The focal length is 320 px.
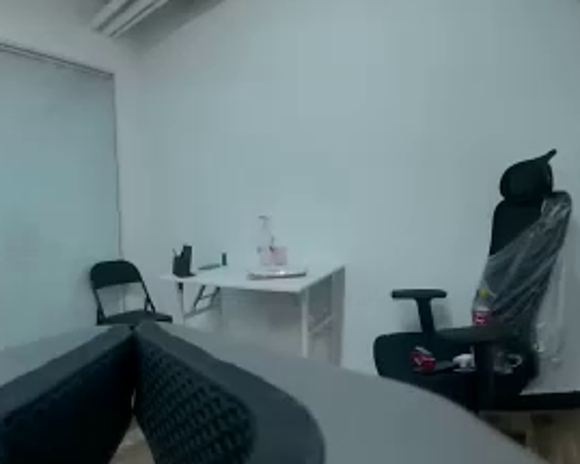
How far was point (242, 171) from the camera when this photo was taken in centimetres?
209.5

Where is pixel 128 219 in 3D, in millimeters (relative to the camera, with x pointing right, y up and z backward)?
(-1204, 69, -2301)

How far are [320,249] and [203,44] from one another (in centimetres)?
165.0

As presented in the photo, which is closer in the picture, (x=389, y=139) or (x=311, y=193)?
(x=389, y=139)

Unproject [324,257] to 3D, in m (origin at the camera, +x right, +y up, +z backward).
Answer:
(0.189, -0.140, -1.924)

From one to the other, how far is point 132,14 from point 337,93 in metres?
1.70

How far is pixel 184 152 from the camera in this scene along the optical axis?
2289 millimetres

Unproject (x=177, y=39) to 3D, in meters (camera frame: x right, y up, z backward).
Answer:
(-0.791, 1.534, -2.232)

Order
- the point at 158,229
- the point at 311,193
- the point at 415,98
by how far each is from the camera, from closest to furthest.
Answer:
the point at 415,98 → the point at 311,193 → the point at 158,229

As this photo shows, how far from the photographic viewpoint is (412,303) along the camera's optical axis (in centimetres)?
174.3

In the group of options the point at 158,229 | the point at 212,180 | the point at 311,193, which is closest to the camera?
the point at 311,193

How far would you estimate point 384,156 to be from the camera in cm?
173.7

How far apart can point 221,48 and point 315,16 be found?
716 millimetres

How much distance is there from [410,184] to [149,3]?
2138mm

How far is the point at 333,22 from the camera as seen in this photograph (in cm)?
173.9

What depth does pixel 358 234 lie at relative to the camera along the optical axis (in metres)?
1.83

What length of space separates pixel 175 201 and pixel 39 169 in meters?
1.03

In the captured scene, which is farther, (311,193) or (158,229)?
(158,229)

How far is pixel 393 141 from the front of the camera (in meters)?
1.71

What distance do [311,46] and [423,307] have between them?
4.812 feet

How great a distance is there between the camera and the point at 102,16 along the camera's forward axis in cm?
187.6

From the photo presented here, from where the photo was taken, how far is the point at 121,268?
87.26 inches

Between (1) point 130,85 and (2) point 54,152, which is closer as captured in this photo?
(2) point 54,152
